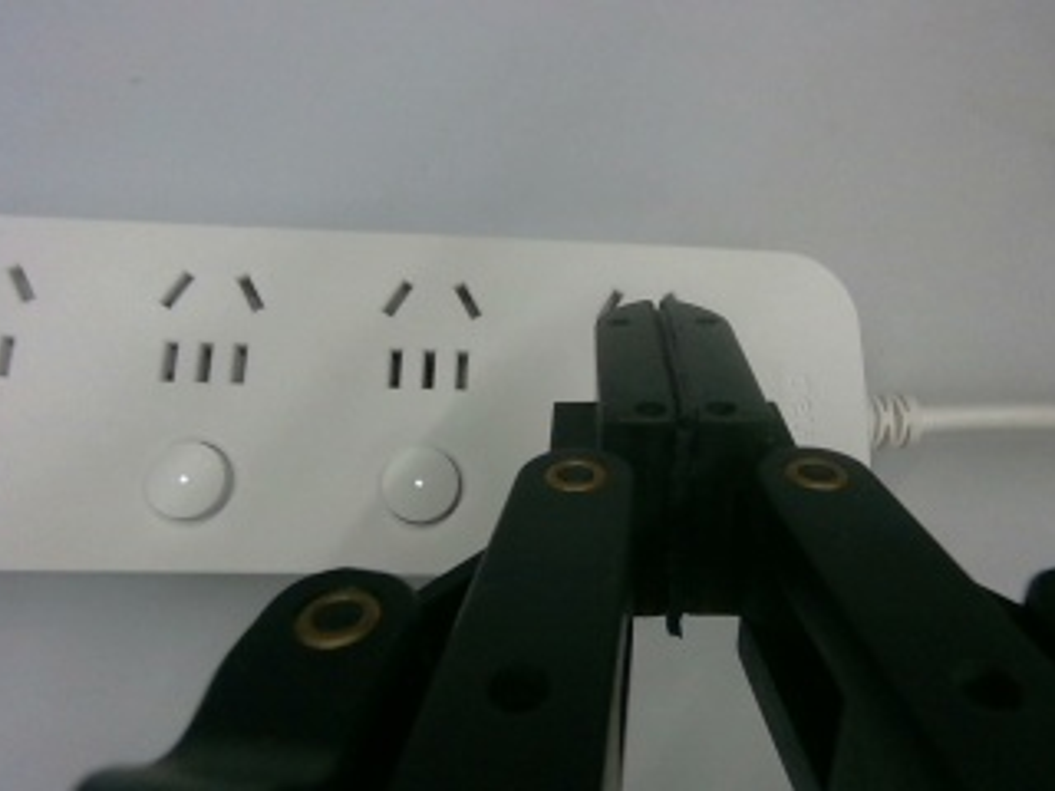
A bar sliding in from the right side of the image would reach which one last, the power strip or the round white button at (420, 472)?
the power strip

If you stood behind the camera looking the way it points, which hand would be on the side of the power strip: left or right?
left

